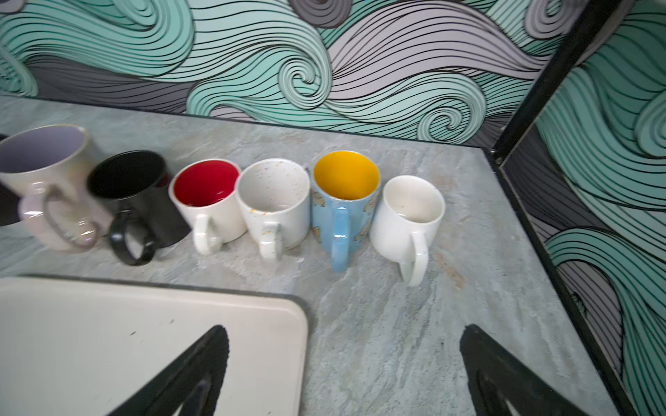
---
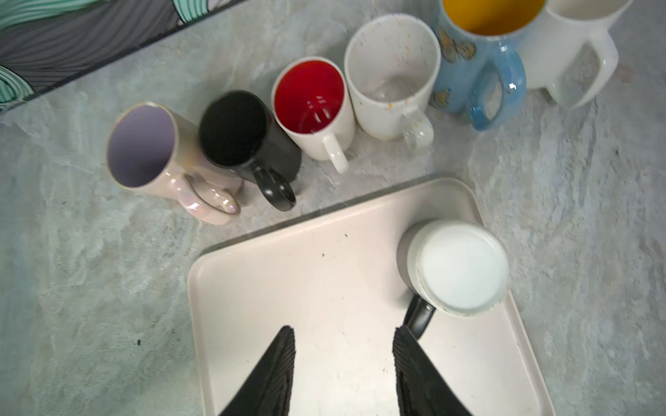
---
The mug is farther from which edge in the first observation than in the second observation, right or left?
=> Left.
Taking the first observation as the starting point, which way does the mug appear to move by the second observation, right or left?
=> Left.
